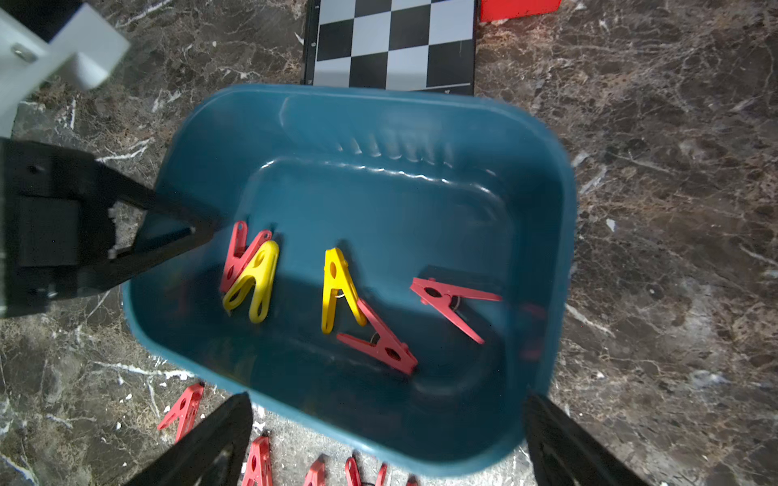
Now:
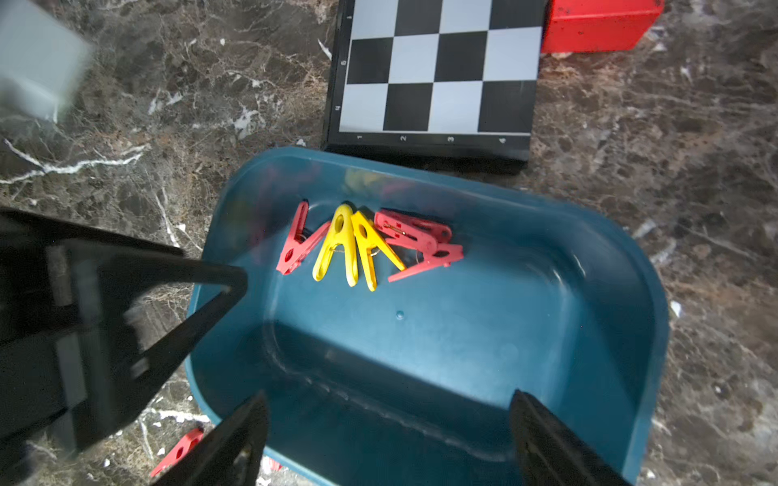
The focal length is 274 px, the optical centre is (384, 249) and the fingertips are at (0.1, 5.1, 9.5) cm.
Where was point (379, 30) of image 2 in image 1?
[342, 14]
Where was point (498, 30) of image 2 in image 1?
[439, 3]
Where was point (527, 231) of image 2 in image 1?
[459, 150]
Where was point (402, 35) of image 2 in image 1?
[361, 16]
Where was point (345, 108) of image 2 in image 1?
[316, 81]
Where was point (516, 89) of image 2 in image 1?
[456, 48]
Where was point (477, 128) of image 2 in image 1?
[426, 84]
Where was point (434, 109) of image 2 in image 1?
[389, 74]
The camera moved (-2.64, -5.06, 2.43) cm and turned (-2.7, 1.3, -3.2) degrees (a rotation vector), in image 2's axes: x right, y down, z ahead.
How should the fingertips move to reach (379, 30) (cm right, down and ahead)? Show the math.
Same point in image 1: (342, 14)
Lens distortion: small, but non-square pixels can throw off triangulation
Estimated depth ≈ 19.7 cm
Right of the camera ≈ -0.4 cm
Down from the camera ≈ -14.7 cm
From the fingertips = (right, down, depth) - fingertips = (-0.4, -14.7, 19.7) - (0.1, 5.1, 9.5) = (-0.5, -19.8, 10.2) cm
Is that point where the fingertips would close? no
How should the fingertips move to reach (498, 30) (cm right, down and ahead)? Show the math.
Same point in image 1: (439, 3)
Lens distortion: small
Without the rotation = (439, 3) rotated by (2.7, -1.3, 3.2) degrees = (449, -17)
Disparity in x = 449 - 498 = -49 px
Pixels from centre = 449 - 384 = 65 px
Depth = (focal length * move right - pixels from centre * move ahead) / disparity = (274 * (-2.64) - 65 * 2.43) / (-49) = (-723.36 - 157.95) / (-49) = -881.31 / (-49) = 18.0 cm
Right of the camera ≈ 7.5 cm
Down from the camera ≈ -13.4 cm
From the fingertips = (right, down, depth) - fingertips = (7.5, -13.4, 18.0) - (0.1, 5.1, 9.5) = (7.4, -18.5, 8.5) cm
Is that point where the fingertips would close? no
